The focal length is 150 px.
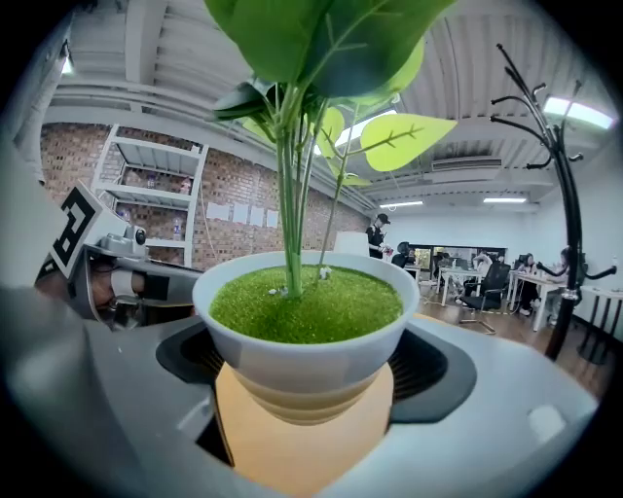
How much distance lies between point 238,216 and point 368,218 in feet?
14.96

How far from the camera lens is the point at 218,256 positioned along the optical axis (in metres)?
1.82

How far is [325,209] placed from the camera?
3422 millimetres

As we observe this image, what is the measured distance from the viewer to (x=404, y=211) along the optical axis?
448.3cm

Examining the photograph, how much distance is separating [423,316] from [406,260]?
1702 millimetres

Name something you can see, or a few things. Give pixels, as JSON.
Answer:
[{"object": "white bowl-shaped pot", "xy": [302, 320]}]

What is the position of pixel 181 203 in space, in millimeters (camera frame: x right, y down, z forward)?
(-1373, -430, 1253)

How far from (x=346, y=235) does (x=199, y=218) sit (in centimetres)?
193.3

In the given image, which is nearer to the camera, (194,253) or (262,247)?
(194,253)

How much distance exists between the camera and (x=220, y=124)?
1.44 m

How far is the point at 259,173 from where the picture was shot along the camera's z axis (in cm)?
218.7

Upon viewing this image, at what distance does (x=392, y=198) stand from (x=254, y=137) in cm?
455.9

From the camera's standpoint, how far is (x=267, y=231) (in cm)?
234.7

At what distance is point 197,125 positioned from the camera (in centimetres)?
141.1

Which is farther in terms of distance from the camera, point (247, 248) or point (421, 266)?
point (421, 266)

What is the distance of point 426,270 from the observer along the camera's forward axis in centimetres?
419.0

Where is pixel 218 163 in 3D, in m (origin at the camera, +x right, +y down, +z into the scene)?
(-1.283, -1.121, 1.722)

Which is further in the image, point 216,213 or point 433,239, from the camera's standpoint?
point 433,239
